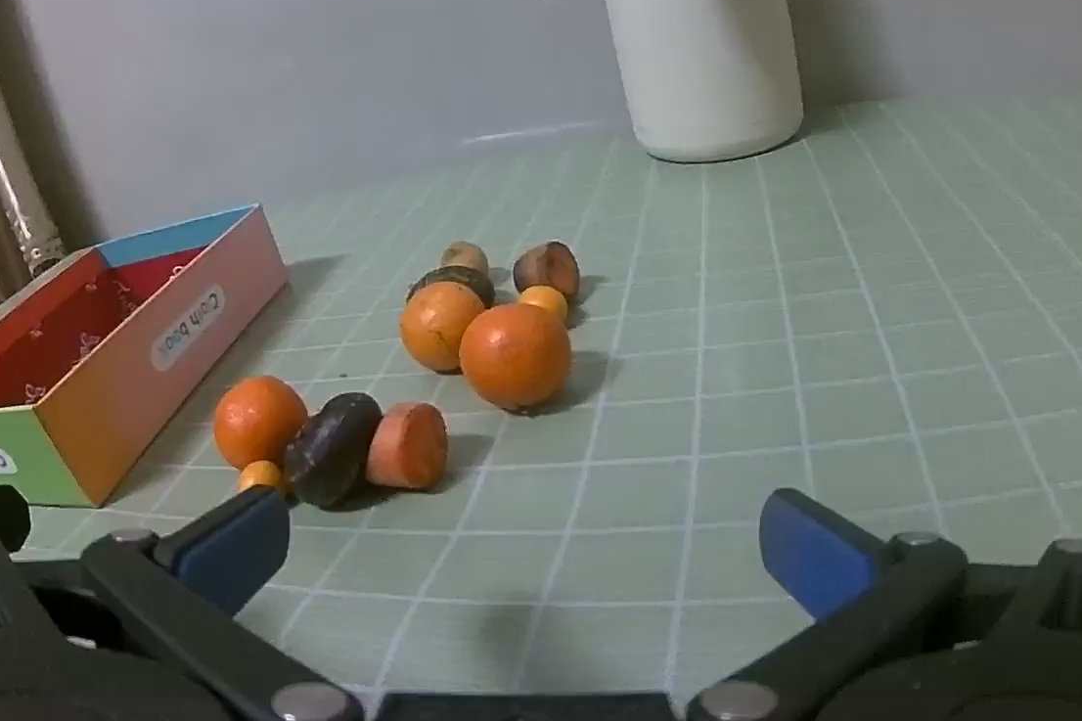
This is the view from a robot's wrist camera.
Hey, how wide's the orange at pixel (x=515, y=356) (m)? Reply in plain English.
Width-wise, the orange at pixel (x=515, y=356) comes in at 0.041 m.
